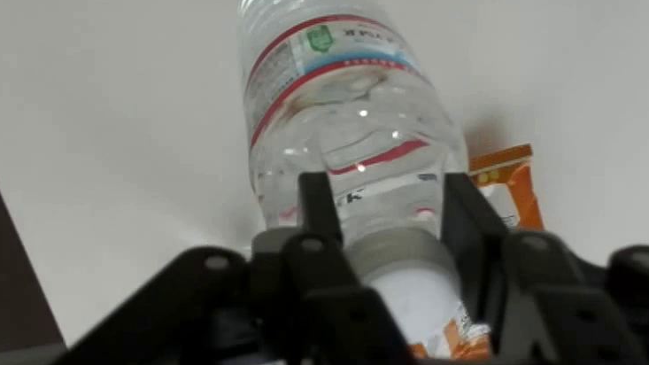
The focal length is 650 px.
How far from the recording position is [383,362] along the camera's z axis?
0.090m

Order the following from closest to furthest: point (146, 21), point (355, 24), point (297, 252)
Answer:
point (297, 252), point (355, 24), point (146, 21)

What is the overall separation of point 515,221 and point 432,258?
0.240 meters

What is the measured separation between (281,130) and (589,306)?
0.103 meters

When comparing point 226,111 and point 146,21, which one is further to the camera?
point 226,111

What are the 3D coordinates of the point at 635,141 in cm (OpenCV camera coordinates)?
(17.7, -2.4, 38.9)

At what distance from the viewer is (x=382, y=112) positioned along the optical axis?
180mm

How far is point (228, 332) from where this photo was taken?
0.385ft

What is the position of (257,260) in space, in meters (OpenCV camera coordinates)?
(-0.014, 0.015, 0.130)

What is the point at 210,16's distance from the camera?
33.9 cm

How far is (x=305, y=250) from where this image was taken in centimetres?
12.6

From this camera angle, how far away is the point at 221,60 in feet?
1.149

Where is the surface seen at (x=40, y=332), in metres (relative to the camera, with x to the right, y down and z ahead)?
(-0.606, 0.320, 1.358)

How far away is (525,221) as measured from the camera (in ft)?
1.224

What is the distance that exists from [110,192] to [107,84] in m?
0.069

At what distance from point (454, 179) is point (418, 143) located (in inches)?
0.76

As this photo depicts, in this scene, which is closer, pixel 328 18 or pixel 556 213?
pixel 328 18

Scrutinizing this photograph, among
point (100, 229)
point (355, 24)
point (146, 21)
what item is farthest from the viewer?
point (100, 229)

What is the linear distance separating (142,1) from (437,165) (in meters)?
0.219

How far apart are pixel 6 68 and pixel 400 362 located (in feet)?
1.071

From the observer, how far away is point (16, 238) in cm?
123.5

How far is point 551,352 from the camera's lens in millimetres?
97
